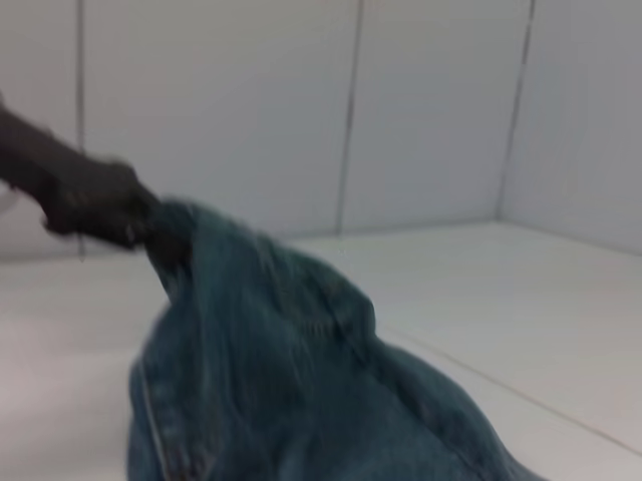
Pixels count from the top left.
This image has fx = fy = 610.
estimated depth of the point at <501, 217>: 120.8 cm
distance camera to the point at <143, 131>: 76.8 cm
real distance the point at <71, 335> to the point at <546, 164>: 89.3 cm
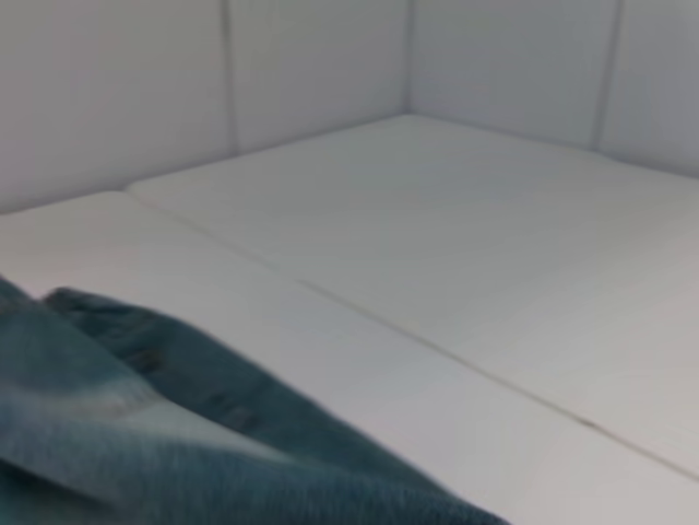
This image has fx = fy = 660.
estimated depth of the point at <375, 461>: 42.9 cm
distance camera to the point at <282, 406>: 48.3 cm
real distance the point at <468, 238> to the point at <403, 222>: 9.0 cm
